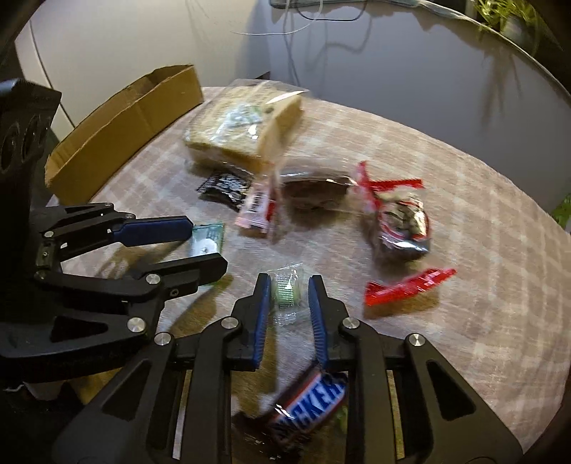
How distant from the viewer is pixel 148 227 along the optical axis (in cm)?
12.6

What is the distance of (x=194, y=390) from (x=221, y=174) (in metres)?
0.160

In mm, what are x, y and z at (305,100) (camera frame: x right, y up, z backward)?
(24, 158, -245)

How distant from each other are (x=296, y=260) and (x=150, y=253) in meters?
0.113

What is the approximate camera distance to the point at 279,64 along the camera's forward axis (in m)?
0.607

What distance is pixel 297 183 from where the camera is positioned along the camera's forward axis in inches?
5.06

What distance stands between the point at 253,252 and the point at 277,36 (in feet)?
2.388

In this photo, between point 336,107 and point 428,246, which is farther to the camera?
point 336,107

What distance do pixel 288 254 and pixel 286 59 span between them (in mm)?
719

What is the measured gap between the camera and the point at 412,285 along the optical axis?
10.2cm

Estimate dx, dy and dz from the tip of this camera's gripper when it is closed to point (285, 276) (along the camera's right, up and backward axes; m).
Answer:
(-0.002, 0.006, -0.002)

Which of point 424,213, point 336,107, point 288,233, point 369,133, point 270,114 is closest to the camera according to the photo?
point 424,213

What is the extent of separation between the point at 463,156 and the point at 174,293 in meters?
0.286

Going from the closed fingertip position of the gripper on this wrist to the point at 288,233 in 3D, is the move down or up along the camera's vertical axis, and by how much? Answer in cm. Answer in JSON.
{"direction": "up", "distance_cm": 3.1}

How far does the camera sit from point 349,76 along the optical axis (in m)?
0.523

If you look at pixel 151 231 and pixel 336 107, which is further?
pixel 336 107

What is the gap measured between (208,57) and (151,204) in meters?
0.498

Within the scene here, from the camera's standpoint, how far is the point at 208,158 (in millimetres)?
171

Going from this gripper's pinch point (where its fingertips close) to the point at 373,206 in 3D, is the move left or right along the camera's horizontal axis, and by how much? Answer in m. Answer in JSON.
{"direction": "right", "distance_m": 0.049}

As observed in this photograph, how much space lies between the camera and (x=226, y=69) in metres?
0.498

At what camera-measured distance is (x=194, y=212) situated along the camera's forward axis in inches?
6.53

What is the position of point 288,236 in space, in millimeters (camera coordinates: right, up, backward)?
(1, -7, -148)

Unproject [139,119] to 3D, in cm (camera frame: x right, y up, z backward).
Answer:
(-18.3, 13.2, -20.4)

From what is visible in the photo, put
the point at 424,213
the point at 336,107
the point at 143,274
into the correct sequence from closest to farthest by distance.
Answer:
the point at 143,274
the point at 424,213
the point at 336,107

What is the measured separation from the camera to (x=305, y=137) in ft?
0.661

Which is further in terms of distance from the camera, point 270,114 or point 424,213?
point 270,114

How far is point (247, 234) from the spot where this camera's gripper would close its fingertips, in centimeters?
4.7
